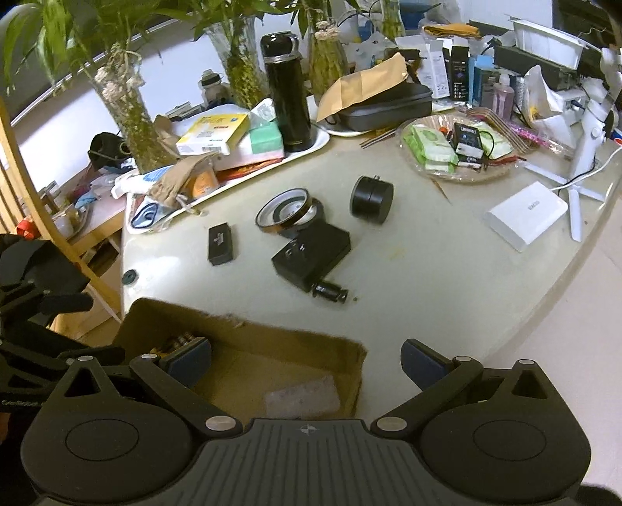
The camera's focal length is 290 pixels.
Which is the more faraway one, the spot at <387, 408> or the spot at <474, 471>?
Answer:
the spot at <387, 408>
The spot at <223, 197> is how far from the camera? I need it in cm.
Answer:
49.2 centimetres
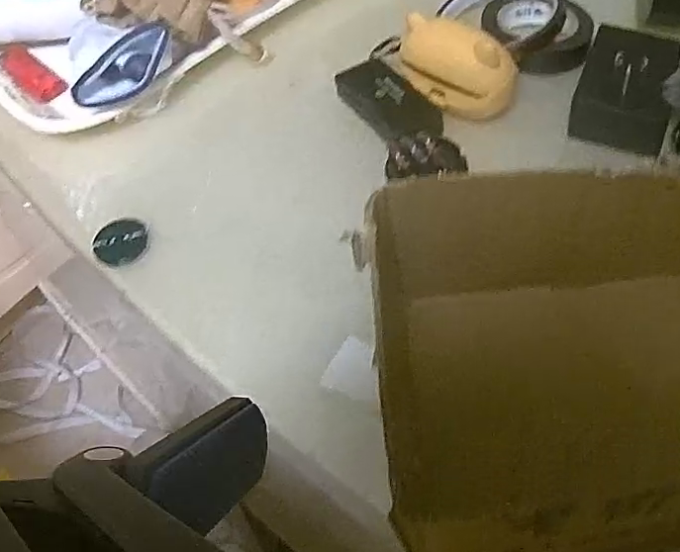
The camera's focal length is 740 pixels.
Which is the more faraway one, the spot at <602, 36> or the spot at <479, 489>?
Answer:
the spot at <602, 36>
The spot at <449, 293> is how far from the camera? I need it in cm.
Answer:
32.3 centimetres
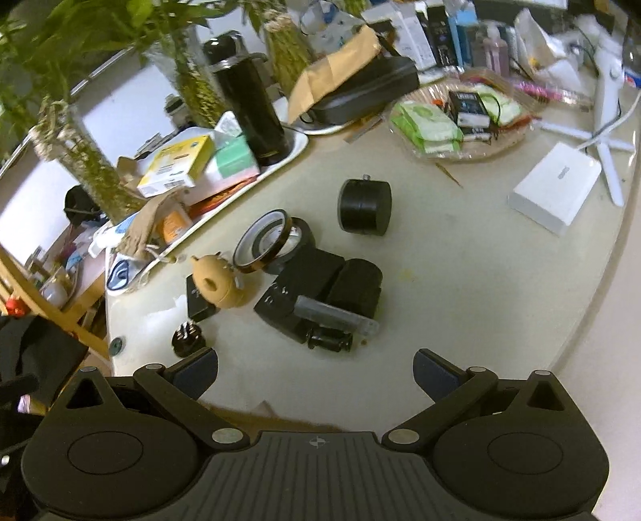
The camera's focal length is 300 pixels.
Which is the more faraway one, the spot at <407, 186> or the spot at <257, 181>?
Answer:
the spot at <257, 181>
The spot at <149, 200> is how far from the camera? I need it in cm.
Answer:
40.8 centimetres
